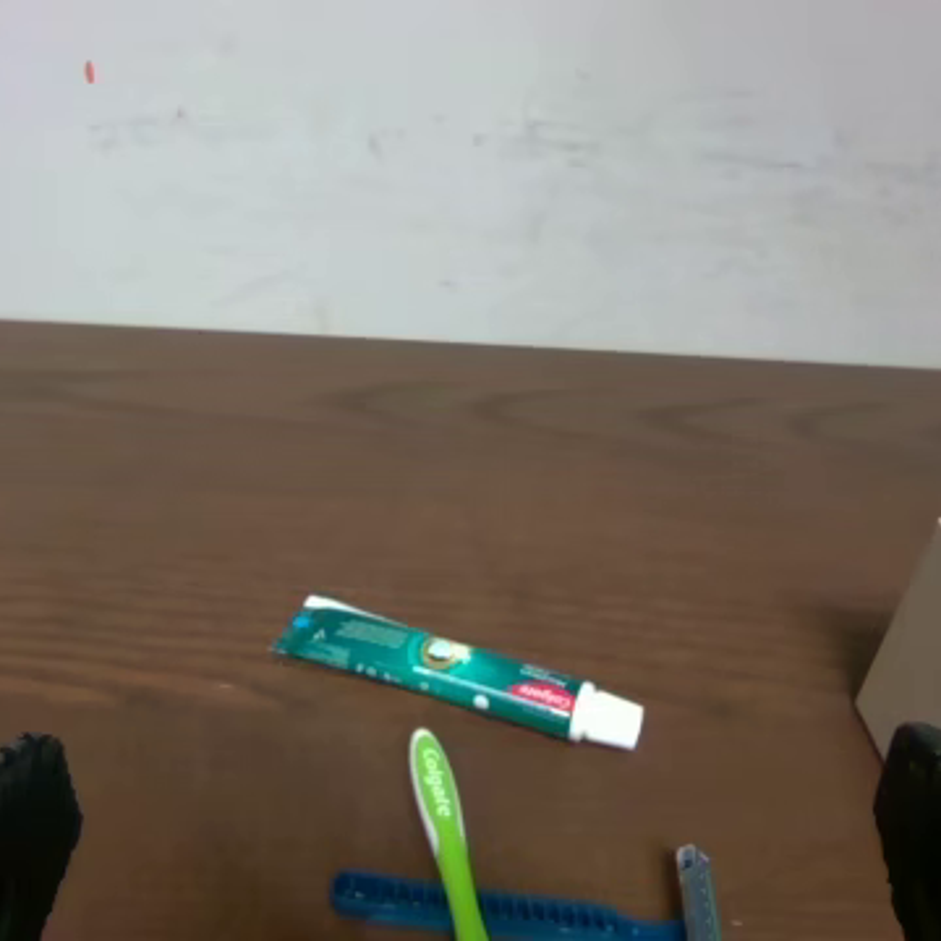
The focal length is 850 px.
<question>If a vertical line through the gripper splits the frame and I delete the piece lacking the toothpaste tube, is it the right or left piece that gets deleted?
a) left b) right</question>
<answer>b) right</answer>
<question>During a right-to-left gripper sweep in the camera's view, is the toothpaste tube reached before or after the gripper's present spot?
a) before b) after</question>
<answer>b) after</answer>
